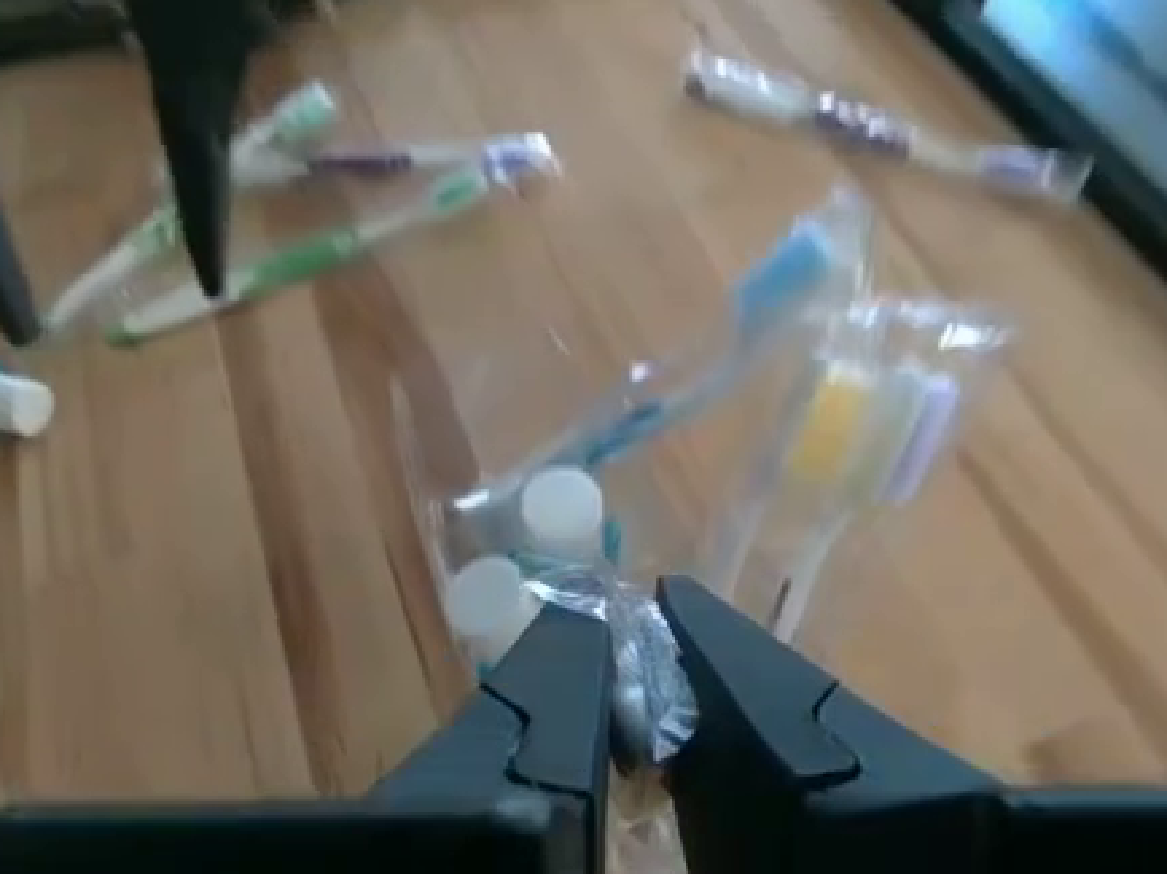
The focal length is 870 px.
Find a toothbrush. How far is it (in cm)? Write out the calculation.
Pixel: (310, 256)
Edges: (108, 340), (520, 167)
Apparent span = √((520 − 108)² + (340 − 167)²) = 447 px
Actual span ≈ 20.8 cm
Depth = focal length × actual span ÷ apparent span = 870 × 20.8 ÷ 447 = 40.5 cm
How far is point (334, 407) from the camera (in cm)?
36.3
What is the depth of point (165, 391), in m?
0.369
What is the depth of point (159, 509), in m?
0.340
